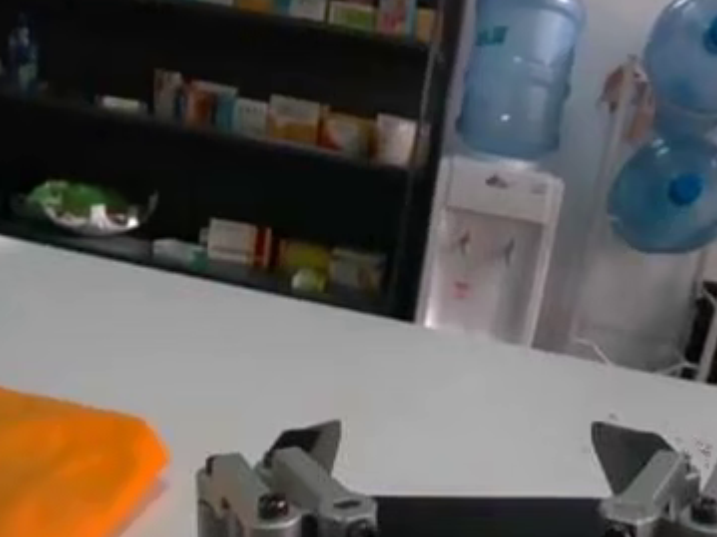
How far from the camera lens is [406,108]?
6.064 ft

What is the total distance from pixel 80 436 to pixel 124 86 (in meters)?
1.888

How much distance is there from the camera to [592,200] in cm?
178.2

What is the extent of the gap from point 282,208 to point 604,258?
3.103ft

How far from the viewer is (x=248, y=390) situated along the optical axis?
0.497 metres

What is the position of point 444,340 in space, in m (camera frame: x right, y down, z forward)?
(0.085, 0.070, 0.641)

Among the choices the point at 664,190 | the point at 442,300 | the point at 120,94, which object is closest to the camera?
the point at 664,190

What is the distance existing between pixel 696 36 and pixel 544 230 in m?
0.509

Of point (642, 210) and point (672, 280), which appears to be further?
point (672, 280)

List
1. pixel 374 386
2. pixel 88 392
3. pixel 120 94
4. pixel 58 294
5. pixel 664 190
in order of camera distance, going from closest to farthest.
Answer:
pixel 88 392 < pixel 374 386 < pixel 58 294 < pixel 664 190 < pixel 120 94

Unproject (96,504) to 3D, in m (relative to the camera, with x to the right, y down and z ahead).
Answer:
(-0.124, 0.113, 0.330)

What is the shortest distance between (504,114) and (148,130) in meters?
1.091

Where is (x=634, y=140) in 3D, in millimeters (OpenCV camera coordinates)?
(645, -300, 1488)

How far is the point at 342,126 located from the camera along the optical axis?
1.841 meters

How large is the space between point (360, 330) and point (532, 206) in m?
0.950

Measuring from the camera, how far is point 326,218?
1955 millimetres

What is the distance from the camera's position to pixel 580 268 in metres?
1.853

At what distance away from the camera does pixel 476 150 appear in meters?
1.603

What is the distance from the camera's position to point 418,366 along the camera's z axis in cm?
57.1

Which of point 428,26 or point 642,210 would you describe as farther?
point 428,26

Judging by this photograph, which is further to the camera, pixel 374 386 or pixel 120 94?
pixel 120 94

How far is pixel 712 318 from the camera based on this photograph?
1.641 metres

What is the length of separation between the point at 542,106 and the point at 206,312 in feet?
3.675
